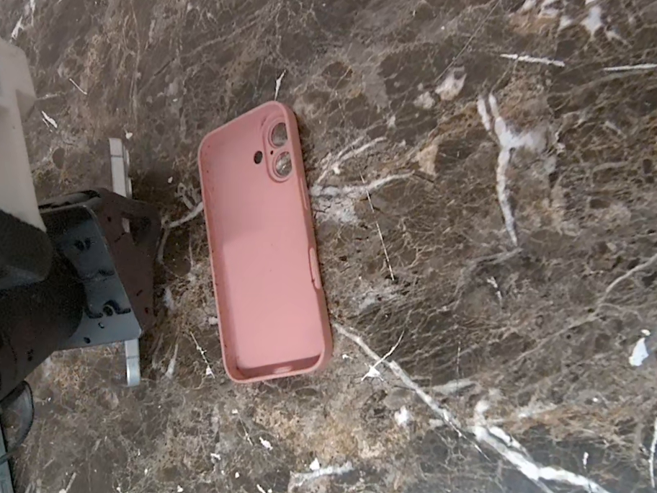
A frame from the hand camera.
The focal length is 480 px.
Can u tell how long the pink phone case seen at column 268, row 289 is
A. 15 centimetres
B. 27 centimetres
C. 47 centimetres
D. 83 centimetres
A.
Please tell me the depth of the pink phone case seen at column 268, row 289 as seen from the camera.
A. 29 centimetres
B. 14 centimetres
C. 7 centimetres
A.
